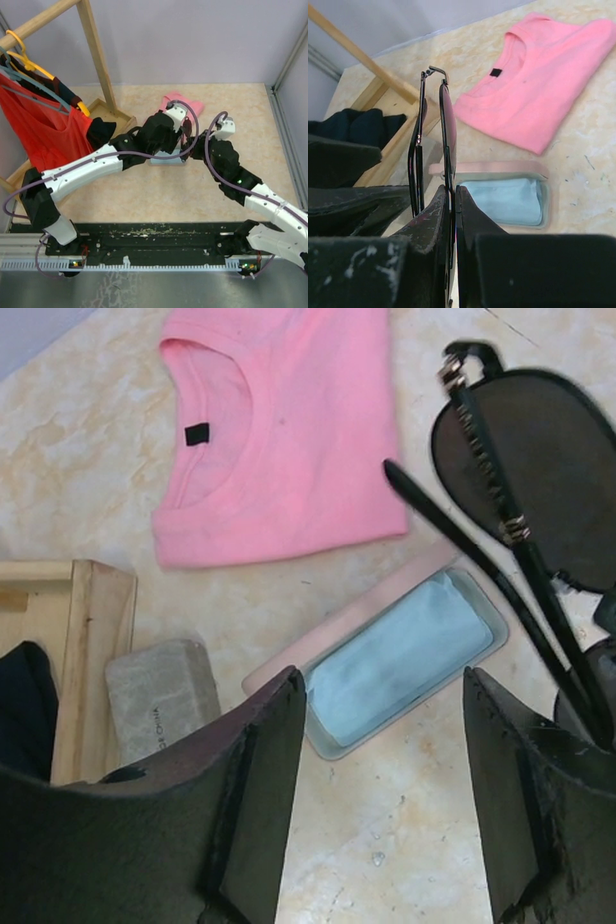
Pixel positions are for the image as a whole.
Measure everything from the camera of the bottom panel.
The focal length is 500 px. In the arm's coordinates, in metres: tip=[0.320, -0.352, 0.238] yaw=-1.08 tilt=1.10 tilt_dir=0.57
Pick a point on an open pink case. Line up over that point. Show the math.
Open pink case: at (351, 622)
Where the gripper would land: (436, 710)
Gap right in the picture ~ -0.042 m
Gap up in the picture ~ 0.046 m
Picture right, in the arm's axes = (cos(yaw), sin(yaw)) = (cos(-1.08), sin(-1.08)) = (0.471, -0.882)
Picture up, in the arm's axes = (-sin(yaw), cos(yaw)) = (0.882, 0.471)
Move = gap right * picture right + gap up * picture up = -0.042 * (0.471, -0.882) + 0.046 * (0.882, 0.471) = (0.021, 0.059) m
Goal = tip + move = (0.320, -0.352) + (0.021, 0.059) = (0.341, -0.293) m
Length of the move = sqrt(0.021**2 + 0.059**2) = 0.063 m
Already lined up (within 0.02 m)? 0.063 >= 0.02, so no
